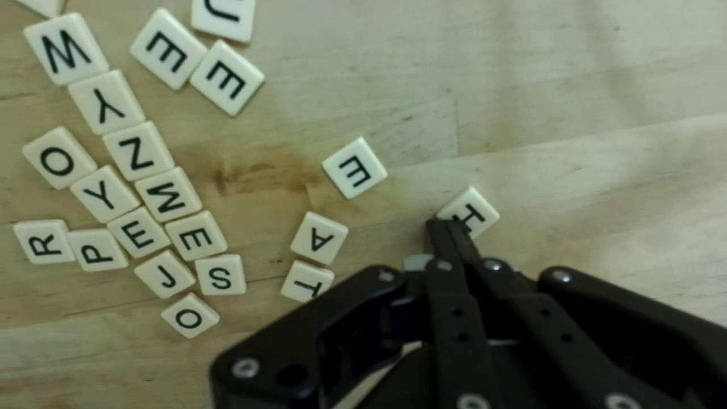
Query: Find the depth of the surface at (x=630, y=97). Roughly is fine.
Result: About 152 mm
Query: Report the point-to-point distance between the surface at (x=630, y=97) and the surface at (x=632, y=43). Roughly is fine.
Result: About 19 mm
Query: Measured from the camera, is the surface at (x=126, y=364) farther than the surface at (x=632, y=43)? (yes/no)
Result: Yes
